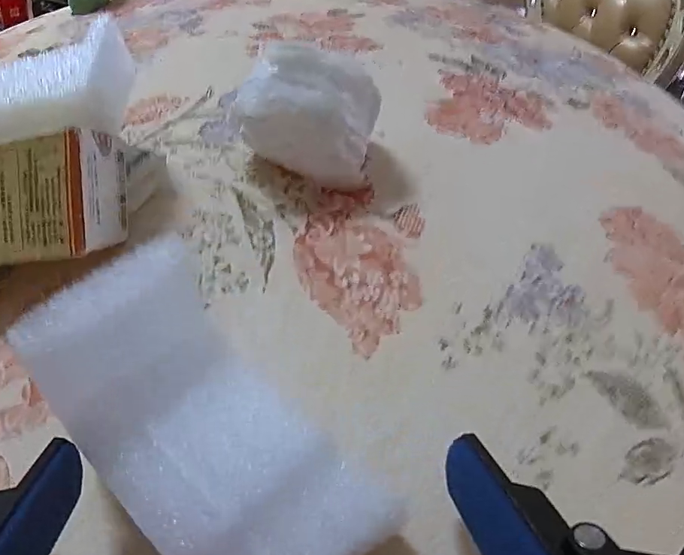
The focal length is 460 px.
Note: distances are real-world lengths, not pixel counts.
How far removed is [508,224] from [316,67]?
0.122 m

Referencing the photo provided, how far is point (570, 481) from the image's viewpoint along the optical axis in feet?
0.428

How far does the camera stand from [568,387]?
15.7 cm

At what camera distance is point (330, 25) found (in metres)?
0.492

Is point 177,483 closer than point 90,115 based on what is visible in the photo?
Yes

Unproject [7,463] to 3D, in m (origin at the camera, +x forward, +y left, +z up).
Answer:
(0.117, 0.111, -0.062)

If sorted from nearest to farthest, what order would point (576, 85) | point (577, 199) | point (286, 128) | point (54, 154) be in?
point (54, 154), point (286, 128), point (577, 199), point (576, 85)

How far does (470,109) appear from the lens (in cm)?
32.9

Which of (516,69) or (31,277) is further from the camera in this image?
(516,69)

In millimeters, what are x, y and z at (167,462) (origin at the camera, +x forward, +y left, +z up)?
(101, 42, -45)

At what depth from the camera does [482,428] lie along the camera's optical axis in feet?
0.472

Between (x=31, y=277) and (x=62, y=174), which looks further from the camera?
(x=31, y=277)

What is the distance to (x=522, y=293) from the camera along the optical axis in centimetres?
19.1

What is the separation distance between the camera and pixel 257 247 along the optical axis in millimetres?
200

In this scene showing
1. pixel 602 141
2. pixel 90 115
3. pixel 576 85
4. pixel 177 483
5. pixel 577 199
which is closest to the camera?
pixel 177 483

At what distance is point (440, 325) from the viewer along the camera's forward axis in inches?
6.88

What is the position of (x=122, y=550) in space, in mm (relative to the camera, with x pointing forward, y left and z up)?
(105, 61, -78)

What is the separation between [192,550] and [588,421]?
0.139 meters

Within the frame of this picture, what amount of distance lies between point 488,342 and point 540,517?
0.096 metres

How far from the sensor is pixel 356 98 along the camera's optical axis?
21.7cm

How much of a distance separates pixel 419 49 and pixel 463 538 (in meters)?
0.447

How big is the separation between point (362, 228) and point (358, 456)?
0.110 m
